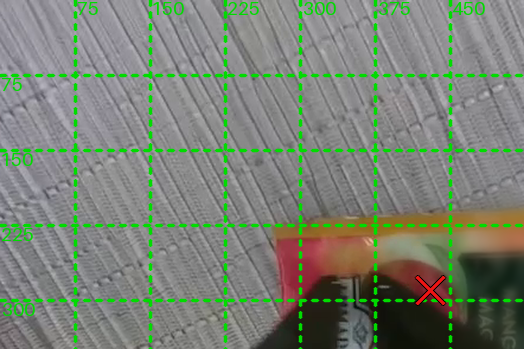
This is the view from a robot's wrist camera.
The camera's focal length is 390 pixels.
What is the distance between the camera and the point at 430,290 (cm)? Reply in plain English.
It's 10.3 centimeters away.
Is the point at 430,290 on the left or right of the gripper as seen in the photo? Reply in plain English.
It's right for the point at 430,290.
